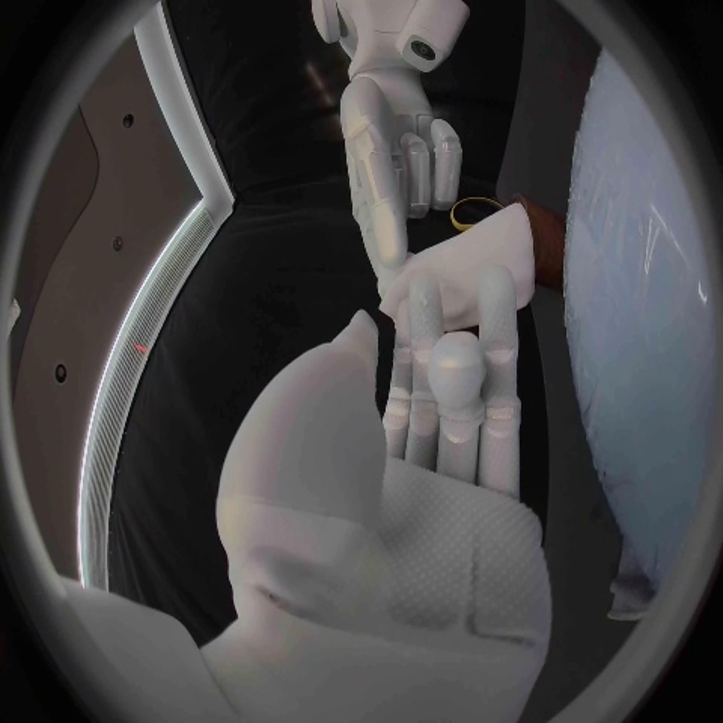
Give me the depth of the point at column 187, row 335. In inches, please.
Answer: 31.6 in.
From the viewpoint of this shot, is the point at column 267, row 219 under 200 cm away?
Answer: Yes.
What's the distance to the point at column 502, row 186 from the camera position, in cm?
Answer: 37.7 cm.
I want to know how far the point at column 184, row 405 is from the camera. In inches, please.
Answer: 26.8 in.
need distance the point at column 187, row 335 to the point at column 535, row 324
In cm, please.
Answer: 130.6 cm.
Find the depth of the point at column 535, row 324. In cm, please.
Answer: 27.2 cm.
